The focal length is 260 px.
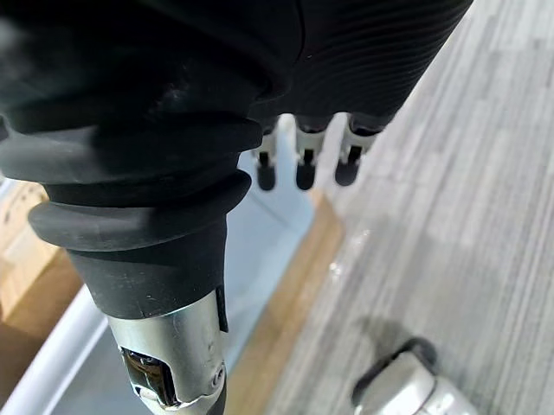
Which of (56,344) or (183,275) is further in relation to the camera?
(56,344)

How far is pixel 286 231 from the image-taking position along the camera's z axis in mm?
421

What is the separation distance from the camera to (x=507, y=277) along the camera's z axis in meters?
0.476

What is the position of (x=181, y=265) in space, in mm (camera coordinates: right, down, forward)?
(-22, 12, 65)

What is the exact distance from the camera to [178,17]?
0.129 ft

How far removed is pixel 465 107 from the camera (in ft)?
2.142

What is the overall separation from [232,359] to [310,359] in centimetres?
22.1

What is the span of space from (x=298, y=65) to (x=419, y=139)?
0.732 meters

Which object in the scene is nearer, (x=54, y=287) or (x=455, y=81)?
(x=54, y=287)

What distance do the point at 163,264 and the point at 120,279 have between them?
0.010 meters

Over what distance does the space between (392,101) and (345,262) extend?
569 millimetres

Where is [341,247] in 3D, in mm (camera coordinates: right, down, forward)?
(176, 70, 638)

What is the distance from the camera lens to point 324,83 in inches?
2.92

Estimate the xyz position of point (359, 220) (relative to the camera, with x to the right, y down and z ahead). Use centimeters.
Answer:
(22.4, 0.2, 64.6)

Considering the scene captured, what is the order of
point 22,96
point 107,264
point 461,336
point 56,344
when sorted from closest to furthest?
point 22,96, point 107,264, point 56,344, point 461,336

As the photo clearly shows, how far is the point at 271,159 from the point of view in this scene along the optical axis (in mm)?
134

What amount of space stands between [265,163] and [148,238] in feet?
0.294

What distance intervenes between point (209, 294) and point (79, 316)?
16.4 cm

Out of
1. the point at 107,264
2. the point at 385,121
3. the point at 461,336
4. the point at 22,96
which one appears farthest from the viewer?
the point at 461,336

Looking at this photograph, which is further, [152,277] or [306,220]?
[306,220]

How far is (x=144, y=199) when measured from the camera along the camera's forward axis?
53 millimetres

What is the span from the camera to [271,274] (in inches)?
16.80

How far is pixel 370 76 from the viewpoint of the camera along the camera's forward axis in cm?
7.2
